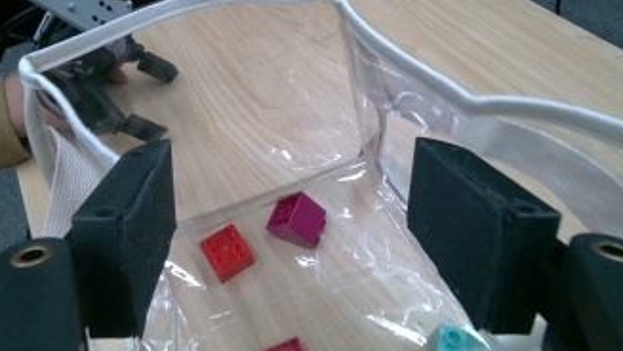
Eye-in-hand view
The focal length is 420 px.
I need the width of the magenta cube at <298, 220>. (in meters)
0.042 meters

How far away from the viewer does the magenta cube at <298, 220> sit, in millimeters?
317 millimeters

